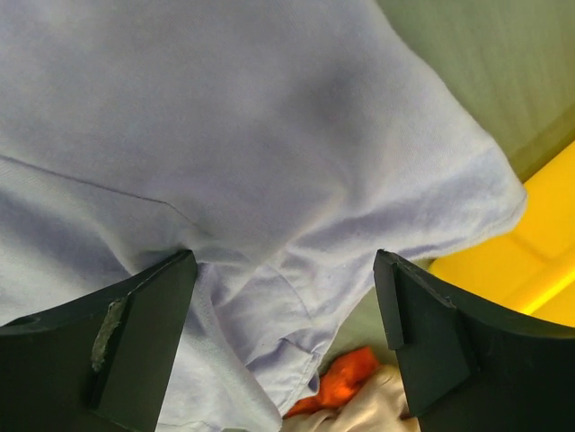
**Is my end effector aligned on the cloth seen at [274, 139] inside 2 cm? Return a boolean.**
False

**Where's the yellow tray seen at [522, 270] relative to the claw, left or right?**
Right

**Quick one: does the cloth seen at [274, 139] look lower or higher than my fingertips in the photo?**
Higher

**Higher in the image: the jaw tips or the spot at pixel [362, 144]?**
The spot at pixel [362, 144]

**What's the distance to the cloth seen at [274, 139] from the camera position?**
13.1 cm

